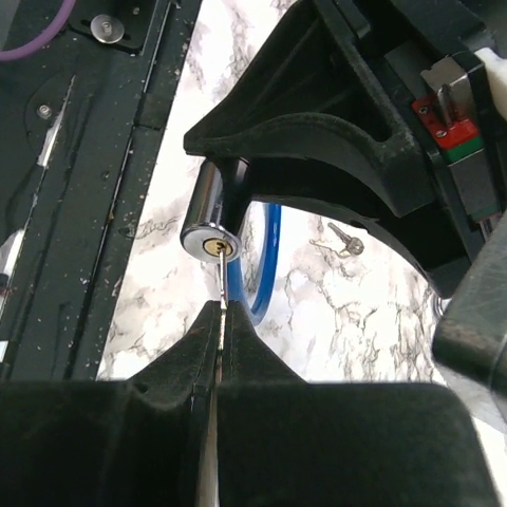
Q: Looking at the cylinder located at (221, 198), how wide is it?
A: 2.1 cm
